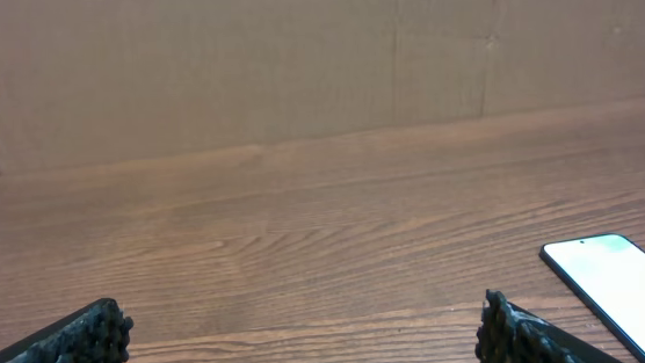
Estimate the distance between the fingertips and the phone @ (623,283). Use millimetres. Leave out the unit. 321
